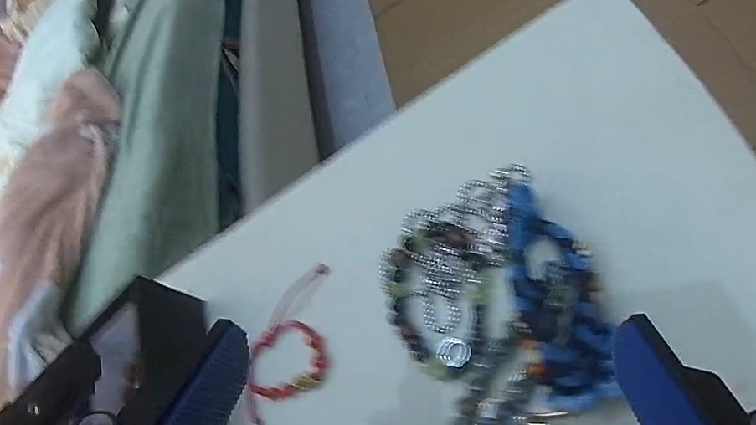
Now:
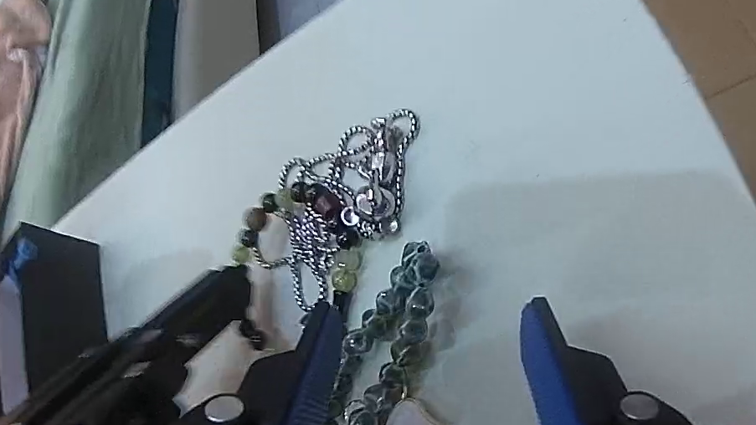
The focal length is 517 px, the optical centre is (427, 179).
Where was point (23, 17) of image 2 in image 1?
[92, 96]
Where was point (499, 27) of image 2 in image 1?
[586, 96]
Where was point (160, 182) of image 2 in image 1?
[276, 240]
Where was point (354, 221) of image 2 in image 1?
[485, 251]
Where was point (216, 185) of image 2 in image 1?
[340, 238]
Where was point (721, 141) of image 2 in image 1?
out of view
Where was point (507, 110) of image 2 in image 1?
[601, 158]
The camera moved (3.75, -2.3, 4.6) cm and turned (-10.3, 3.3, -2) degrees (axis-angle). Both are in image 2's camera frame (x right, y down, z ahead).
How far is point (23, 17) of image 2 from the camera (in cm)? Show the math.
In image 1: (92, 96)
Lens distortion: too large to triangulate
Estimated depth ≈ 49.3 cm
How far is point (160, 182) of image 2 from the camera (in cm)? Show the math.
In image 1: (276, 240)
Lens distortion: too large to triangulate
Estimated depth ≈ 26.5 cm
